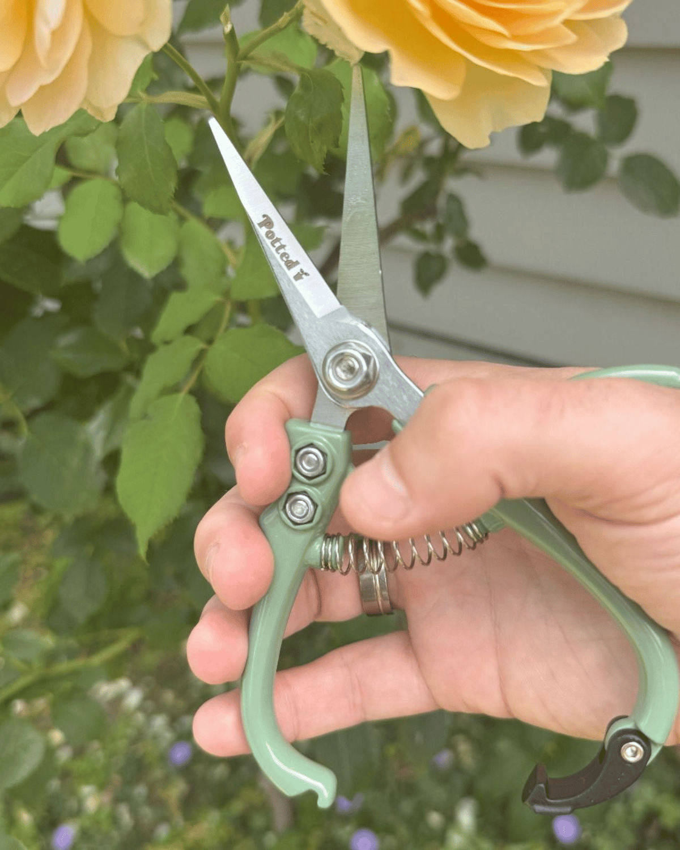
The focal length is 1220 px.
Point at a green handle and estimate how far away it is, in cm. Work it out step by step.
Location: (278, 610)
Edge pixels: (271, 780), (309, 423)
Size in the image = √((309 - 271)² + (780 - 423)²) = 359 px
Physical size ≈ 9.4 cm
Distance from the camera = focal length × physical size / size in the image = 1220 × 9.4 / 359 = 31.9 cm
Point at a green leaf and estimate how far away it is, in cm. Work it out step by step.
Location: (159, 463)
Edge pixels: (142, 555), (179, 394)
Size in the image = √((179 - 142)² + (555 - 394)²) = 165 px
Physical size ≈ 4.5 cm
Distance from the camera = focal length × physical size / size in the image = 1220 × 4.5 / 165 = 33.3 cm
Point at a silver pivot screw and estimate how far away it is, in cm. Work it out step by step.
Location: (349, 370)
Edge pixels: (338, 397), (360, 343)
Size in the image = √((360 - 338)² + (397 - 343)²) = 58 px
Physical size ≈ 1.5 cm
Distance from the camera = focal length × physical size / size in the image = 1220 × 1.5 / 58 = 31.6 cm
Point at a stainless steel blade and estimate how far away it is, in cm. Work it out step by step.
Location: (360, 222)
Edge pixels: (355, 64), (389, 345)
Size in the image = √((389 - 355)² + (345 - 64)²) = 283 px
Physical size ≈ 7.4 cm
Distance from the camera = focal length × physical size / size in the image = 1220 × 7.4 / 283 = 31.9 cm
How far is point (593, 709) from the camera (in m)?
0.363
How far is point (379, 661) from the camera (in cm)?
38.2
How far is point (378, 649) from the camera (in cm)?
38.5
